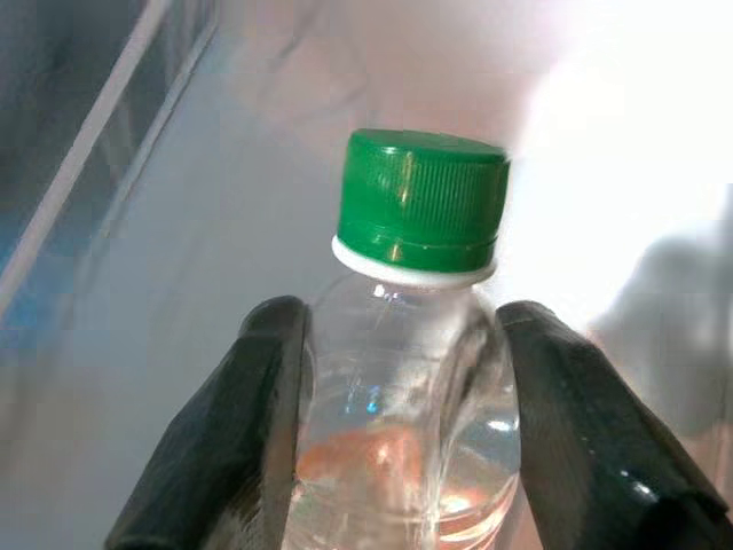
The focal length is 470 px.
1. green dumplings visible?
no
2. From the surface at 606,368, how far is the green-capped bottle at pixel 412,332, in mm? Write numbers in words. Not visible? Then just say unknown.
thirty-one millimetres
